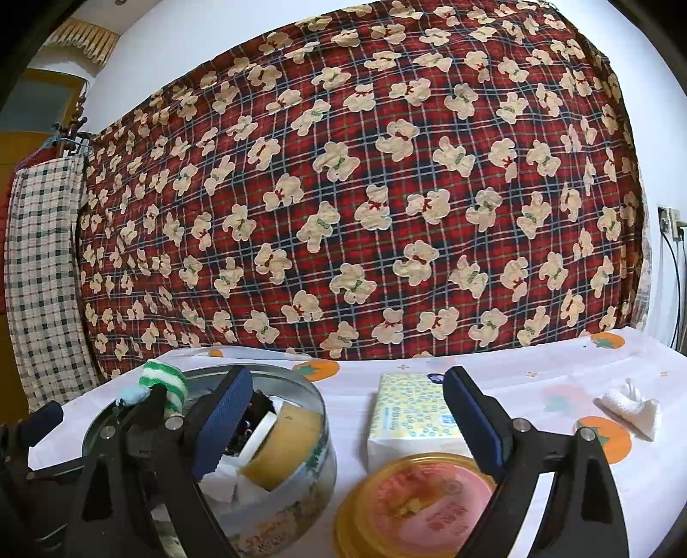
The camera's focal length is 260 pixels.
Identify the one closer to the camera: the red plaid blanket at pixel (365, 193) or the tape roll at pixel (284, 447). the tape roll
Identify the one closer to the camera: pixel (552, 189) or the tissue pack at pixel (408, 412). the tissue pack at pixel (408, 412)
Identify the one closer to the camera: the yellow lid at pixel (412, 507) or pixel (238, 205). the yellow lid at pixel (412, 507)
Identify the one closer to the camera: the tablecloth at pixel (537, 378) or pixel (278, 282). the tablecloth at pixel (537, 378)
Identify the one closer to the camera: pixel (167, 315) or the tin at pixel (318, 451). the tin at pixel (318, 451)
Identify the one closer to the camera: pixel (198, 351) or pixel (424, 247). pixel (424, 247)
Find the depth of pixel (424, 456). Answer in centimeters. 15.7 cm
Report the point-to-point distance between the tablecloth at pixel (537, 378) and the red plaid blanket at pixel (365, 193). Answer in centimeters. 39.9 cm
